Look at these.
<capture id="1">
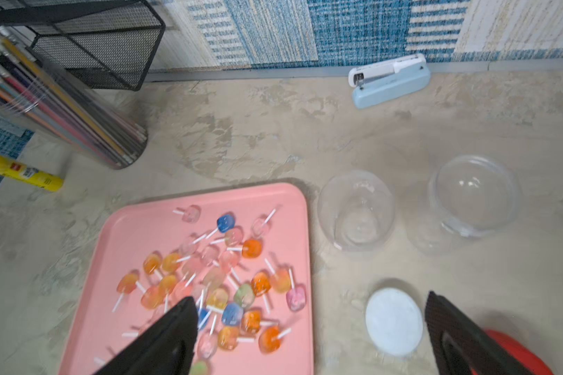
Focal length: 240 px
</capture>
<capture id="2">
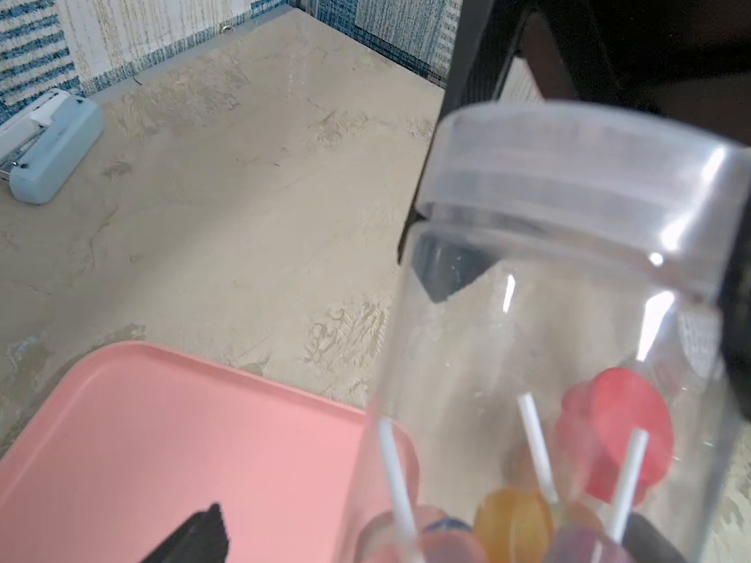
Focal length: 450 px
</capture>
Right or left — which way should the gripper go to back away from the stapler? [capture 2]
right

